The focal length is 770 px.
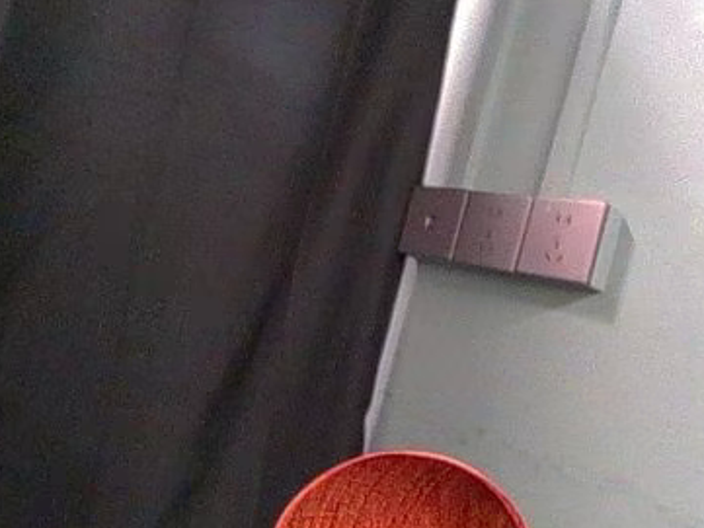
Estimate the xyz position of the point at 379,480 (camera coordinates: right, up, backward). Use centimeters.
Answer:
(0.6, -4.7, -16.5)

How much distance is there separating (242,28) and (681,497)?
0.673 m

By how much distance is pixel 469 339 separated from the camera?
877mm

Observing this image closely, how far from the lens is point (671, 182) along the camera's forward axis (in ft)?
2.519

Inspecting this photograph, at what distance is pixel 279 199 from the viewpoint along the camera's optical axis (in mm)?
909

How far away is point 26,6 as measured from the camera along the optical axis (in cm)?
76.7

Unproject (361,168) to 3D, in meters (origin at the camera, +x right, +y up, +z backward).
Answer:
(0.012, 0.116, -0.952)

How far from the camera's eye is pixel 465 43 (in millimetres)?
1012

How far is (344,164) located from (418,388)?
286mm

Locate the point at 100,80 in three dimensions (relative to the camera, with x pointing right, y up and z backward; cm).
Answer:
(-26.7, 19.4, -81.9)

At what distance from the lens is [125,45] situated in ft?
2.719

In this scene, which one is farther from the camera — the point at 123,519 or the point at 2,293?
the point at 123,519

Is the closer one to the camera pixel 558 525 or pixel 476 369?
pixel 558 525

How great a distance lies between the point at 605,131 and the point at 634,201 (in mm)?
91

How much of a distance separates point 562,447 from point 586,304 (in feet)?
0.483

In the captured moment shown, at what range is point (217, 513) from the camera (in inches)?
35.59

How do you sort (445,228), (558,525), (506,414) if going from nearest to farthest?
(558,525)
(506,414)
(445,228)

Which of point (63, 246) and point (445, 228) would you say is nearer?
point (63, 246)

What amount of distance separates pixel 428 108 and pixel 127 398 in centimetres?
51.2

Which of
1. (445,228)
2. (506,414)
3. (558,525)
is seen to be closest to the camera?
(558,525)

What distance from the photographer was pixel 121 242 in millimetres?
844

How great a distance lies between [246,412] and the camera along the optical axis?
2.997ft

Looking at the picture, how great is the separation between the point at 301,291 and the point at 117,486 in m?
0.308
